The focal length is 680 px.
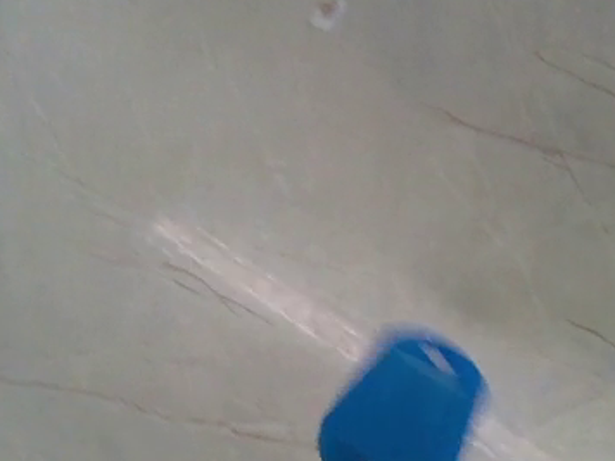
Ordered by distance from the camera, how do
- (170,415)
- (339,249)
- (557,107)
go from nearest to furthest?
(557,107) → (339,249) → (170,415)

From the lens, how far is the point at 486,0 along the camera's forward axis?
13.6cm

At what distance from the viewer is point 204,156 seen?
0.162m

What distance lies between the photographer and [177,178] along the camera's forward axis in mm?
165

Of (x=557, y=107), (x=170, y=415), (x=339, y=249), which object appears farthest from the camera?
(x=170, y=415)

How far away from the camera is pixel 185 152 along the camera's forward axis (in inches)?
6.44

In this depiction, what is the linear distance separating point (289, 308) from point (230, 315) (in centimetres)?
1.6

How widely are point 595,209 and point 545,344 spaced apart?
3.0 centimetres

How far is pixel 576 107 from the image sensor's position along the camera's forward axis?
13.3 centimetres

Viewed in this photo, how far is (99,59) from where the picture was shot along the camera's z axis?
0.168 meters

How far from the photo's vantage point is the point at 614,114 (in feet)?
0.428

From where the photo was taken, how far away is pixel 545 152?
5.35 inches

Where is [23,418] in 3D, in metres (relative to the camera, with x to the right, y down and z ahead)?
(-0.080, 0.053, 0.194)

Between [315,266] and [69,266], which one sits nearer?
[315,266]

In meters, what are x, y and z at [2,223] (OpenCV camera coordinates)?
(-0.080, -0.002, 0.185)

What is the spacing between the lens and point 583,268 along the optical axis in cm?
13.6

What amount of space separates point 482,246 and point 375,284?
0.025 metres

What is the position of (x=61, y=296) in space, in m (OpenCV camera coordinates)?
(-0.064, 0.017, 0.182)

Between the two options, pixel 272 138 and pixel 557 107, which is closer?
pixel 557 107

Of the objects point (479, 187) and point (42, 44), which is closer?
point (479, 187)

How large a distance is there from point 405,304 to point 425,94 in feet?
0.151

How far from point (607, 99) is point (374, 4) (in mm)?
51

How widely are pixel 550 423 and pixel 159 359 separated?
9.7cm
